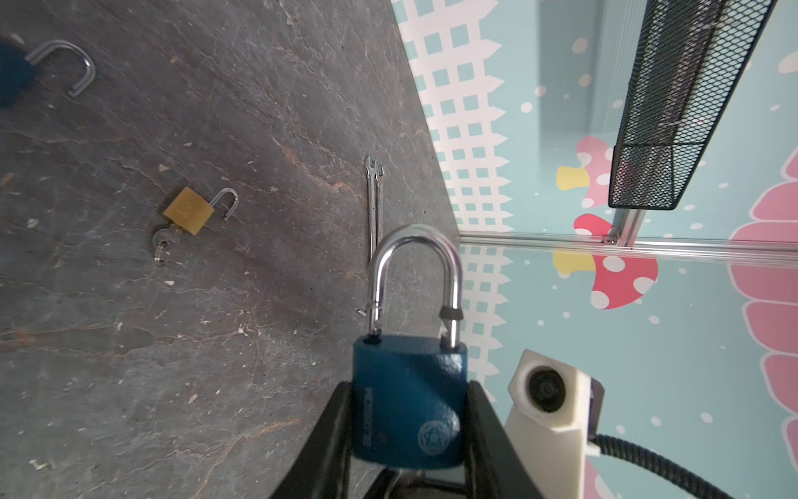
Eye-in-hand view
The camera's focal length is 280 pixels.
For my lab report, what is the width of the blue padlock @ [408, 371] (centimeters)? 3.6
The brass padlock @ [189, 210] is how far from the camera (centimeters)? 20.2
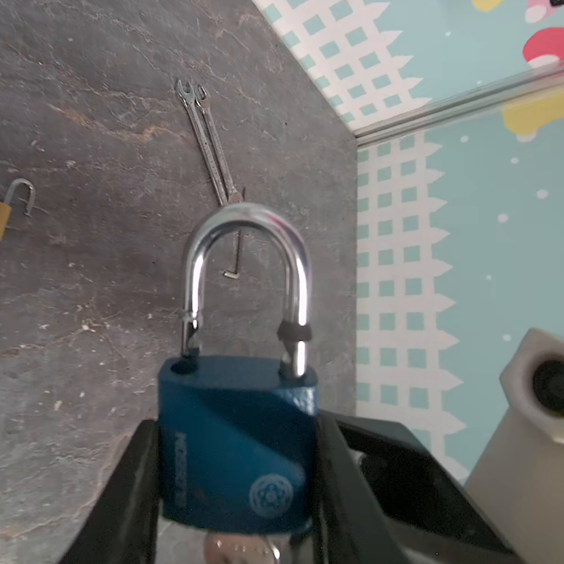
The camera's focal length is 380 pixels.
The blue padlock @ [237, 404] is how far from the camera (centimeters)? 8.4
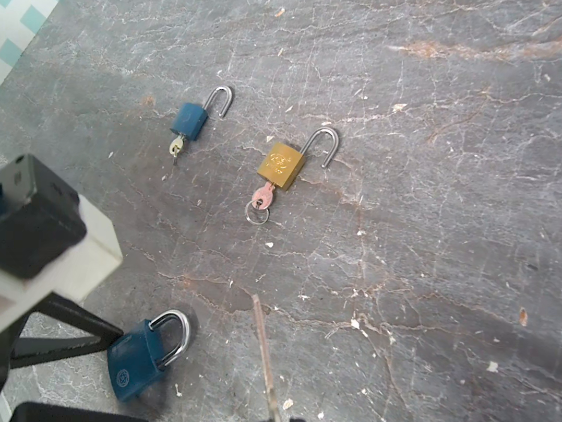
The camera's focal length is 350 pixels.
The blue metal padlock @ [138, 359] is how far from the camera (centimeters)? 22.6
